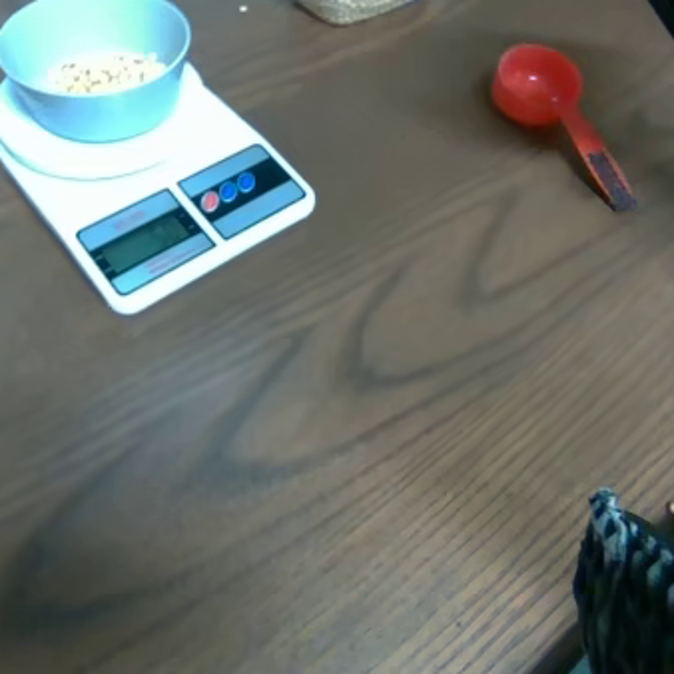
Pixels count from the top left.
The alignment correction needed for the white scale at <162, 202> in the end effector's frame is 7.2 cm to the left and 4.3 cm down.
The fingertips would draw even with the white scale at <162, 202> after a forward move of 32.7 cm.
